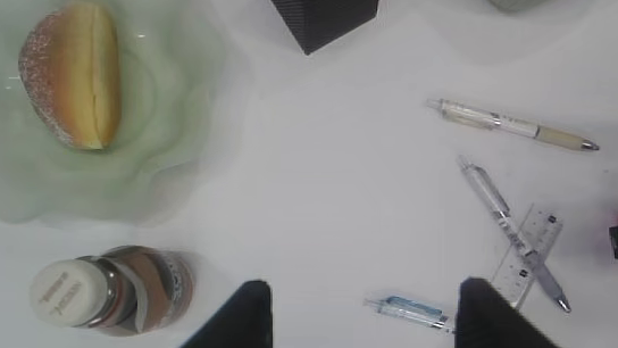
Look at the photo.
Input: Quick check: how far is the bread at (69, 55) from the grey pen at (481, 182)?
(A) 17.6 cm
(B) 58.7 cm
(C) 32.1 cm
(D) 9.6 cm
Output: C
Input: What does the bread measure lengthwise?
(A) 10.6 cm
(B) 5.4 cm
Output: A
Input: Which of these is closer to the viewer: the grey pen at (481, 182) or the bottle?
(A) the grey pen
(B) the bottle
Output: B
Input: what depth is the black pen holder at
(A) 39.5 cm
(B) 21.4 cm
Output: A
